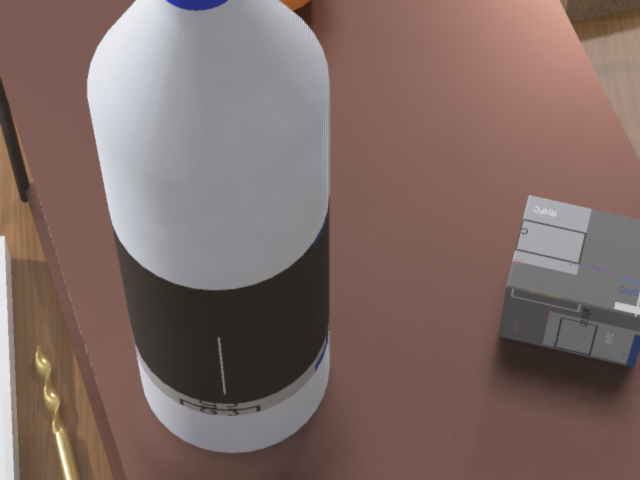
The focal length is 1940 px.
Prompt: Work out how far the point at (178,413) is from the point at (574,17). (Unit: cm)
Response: 54.8 cm

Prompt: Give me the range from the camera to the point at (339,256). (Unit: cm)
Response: 93.7 cm

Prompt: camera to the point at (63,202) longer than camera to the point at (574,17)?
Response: no

